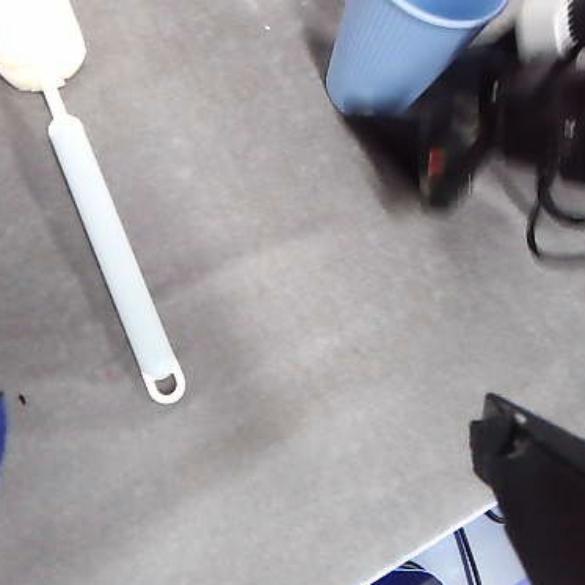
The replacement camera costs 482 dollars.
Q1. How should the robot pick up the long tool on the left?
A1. Grip it around the middle of its straight handle, with the jaws closing across its narrow width.

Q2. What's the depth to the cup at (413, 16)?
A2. 14.4 inches

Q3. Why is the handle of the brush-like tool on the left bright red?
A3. It isn't red; it's white.

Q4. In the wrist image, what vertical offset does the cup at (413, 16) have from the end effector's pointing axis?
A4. 2.7 inches up

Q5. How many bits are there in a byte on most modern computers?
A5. Eight bits

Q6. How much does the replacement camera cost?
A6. The replacement camera costs 482 dollars.

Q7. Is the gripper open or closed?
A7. The gripper looks open, with its black jaws spread wide apart.

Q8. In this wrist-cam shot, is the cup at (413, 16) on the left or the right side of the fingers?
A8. right

